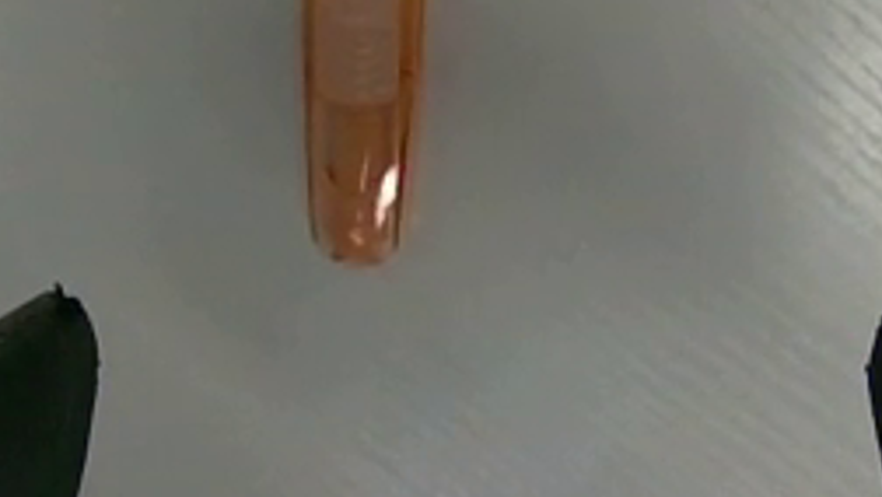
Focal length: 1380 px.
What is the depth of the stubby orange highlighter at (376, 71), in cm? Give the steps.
True size ≈ 2.5 cm
Edge pixels: (306, 71), (421, 71)
Apparent size = 421 − 306 = 115 px
Distance from the camera = focal length × true size / apparent size = 1380 × 2.5 / 115 = 30.0 cm
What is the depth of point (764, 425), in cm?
30.8
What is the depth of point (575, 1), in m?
0.300
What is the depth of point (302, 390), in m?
0.320
